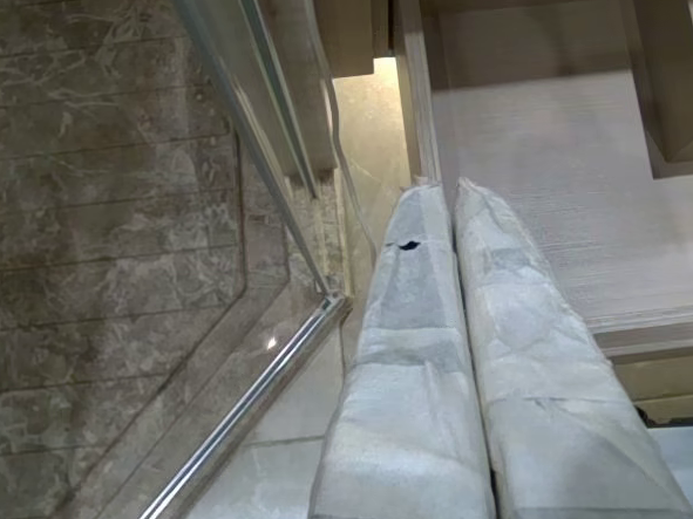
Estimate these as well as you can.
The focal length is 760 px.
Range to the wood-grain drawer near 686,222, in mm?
742 mm.
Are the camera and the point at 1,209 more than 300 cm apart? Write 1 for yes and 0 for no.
0
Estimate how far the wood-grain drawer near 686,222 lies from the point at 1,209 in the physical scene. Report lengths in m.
0.867 m.
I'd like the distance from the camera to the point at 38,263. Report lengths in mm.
1021 mm.
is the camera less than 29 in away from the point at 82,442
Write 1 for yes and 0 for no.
0
